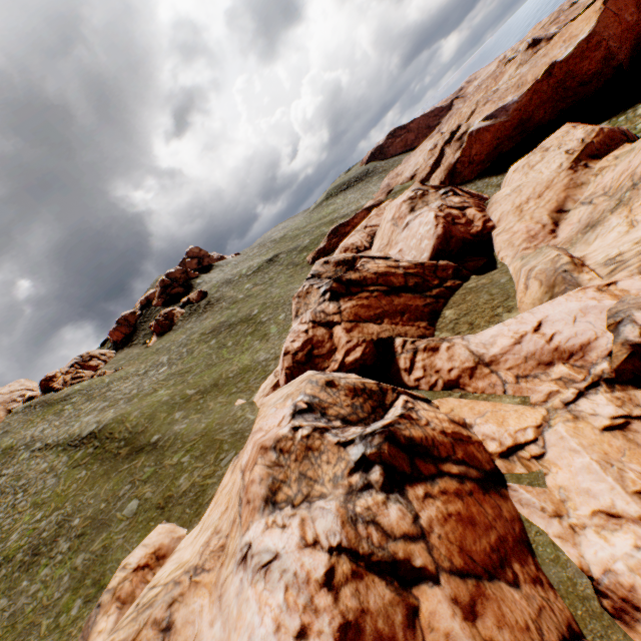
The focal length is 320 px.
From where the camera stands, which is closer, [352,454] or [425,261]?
[352,454]

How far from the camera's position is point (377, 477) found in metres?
10.7

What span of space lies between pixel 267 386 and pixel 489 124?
42.3 meters

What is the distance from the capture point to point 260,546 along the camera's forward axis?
10.1 metres

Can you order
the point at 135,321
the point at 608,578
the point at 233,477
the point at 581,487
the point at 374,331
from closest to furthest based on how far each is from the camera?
the point at 608,578
the point at 581,487
the point at 233,477
the point at 374,331
the point at 135,321

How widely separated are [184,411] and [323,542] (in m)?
25.0

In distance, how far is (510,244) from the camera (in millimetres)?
25156

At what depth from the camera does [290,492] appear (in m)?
11.4

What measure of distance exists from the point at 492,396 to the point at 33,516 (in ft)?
121

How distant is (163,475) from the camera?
79.7 feet

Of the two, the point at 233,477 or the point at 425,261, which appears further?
the point at 425,261

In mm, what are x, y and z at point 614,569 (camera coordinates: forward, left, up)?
(9133, -8377, -7092)

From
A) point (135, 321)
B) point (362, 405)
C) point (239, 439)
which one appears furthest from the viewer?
point (135, 321)

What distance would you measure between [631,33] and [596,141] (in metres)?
29.6

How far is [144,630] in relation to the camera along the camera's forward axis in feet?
40.7

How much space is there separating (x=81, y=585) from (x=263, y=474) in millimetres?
17636

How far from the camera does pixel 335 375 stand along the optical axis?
17.0m

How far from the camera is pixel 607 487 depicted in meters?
10.4

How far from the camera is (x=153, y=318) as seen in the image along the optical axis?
215 feet

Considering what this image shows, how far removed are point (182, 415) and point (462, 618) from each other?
27821mm

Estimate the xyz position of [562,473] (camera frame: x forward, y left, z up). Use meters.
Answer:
(11.96, -9.03, -5.70)

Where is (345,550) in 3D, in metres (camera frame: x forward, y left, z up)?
(8.97, -0.69, -6.43)

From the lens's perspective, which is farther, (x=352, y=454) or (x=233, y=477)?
(x=233, y=477)
